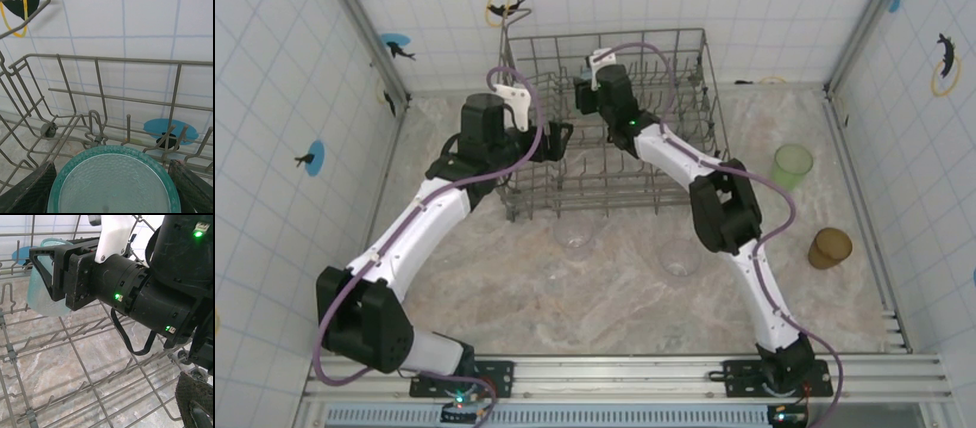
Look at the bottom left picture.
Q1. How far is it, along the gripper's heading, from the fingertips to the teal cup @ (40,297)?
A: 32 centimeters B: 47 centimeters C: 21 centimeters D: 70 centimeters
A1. C

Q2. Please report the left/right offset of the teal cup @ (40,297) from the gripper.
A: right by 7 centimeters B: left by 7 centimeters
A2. B

